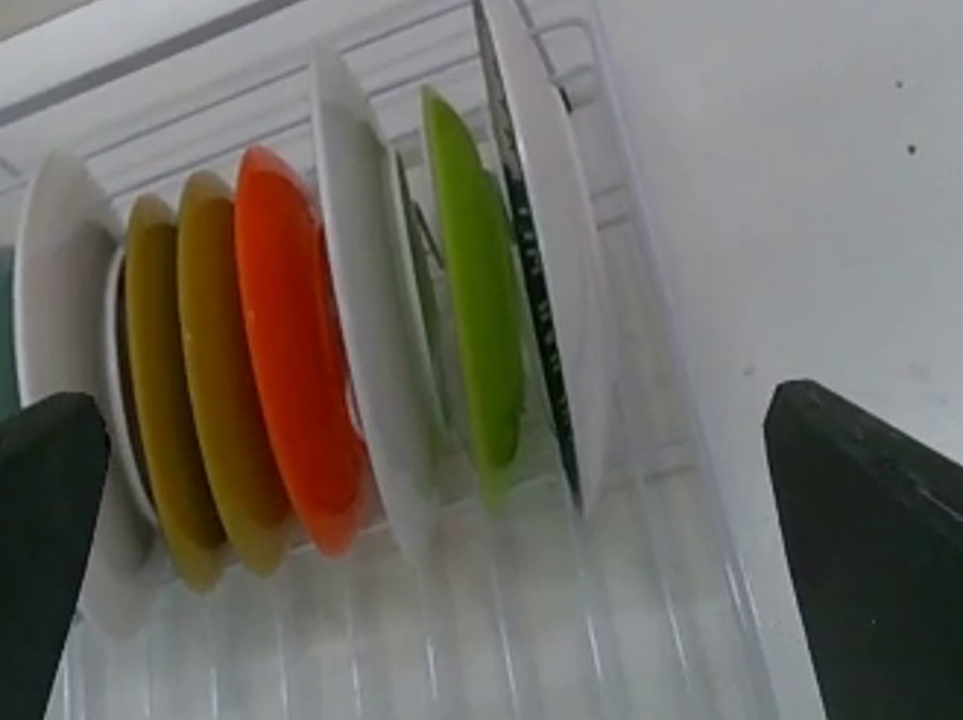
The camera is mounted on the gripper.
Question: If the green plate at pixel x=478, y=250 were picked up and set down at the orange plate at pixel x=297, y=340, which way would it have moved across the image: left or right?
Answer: left

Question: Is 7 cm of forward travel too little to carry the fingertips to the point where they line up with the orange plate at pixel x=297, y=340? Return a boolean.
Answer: true

